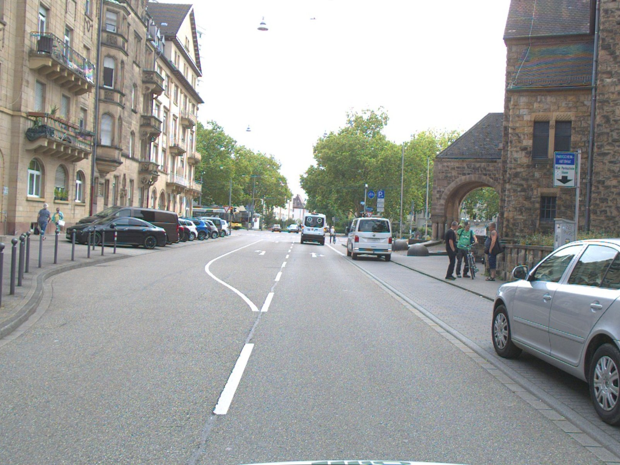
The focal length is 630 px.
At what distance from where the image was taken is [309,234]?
51684 mm

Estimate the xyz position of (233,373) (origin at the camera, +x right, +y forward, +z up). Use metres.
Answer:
(-0.78, 6.45, -1.38)

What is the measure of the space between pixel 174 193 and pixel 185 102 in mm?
11303

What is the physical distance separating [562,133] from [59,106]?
999 inches

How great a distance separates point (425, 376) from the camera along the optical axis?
6.50 metres

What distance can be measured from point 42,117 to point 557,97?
23.1 metres

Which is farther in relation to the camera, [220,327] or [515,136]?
[515,136]

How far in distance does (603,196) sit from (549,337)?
16926 mm

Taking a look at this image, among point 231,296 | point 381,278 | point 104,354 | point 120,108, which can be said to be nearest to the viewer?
point 104,354

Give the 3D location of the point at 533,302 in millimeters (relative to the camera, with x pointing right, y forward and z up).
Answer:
(2384, 6611, -708)

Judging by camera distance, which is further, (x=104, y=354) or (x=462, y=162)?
(x=462, y=162)

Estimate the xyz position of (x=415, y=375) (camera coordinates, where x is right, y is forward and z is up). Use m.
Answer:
(1.10, 6.48, -1.42)

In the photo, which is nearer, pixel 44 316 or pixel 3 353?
pixel 3 353

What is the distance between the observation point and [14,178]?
2918 cm

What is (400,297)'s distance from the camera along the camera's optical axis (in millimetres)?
13723

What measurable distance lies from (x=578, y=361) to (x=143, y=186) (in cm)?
4976

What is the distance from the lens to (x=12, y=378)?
5899mm

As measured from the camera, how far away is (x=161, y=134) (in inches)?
2375

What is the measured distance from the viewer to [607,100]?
21.1 m

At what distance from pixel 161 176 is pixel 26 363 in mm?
55621

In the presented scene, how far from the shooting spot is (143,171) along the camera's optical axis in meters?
52.4

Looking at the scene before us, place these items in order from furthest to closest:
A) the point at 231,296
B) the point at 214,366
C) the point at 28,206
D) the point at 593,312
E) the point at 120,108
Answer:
1. the point at 120,108
2. the point at 28,206
3. the point at 231,296
4. the point at 214,366
5. the point at 593,312

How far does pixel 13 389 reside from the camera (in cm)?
555
